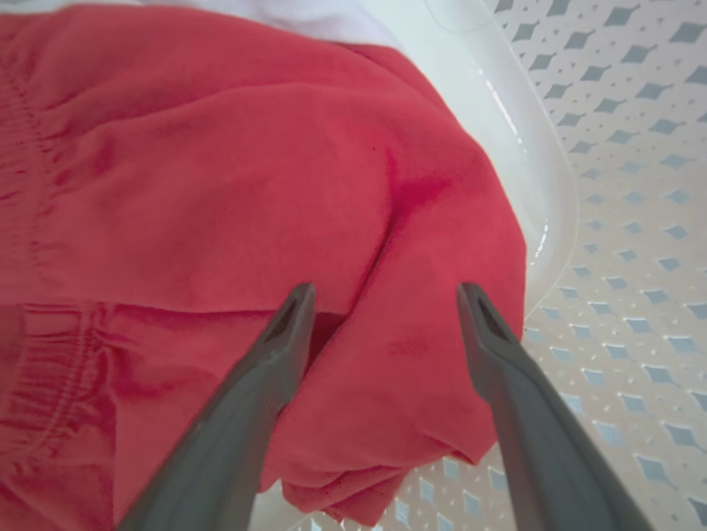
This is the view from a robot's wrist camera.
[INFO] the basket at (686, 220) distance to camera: 100 mm.
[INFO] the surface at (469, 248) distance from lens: 118 mm.
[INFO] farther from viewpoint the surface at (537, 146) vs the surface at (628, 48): The surface at (537, 146).
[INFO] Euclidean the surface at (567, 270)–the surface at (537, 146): 49 mm.
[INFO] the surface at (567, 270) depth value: 133 mm.
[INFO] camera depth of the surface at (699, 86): 87 mm.
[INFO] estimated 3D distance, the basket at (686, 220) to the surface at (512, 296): 57 mm.
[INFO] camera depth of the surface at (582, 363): 113 mm.
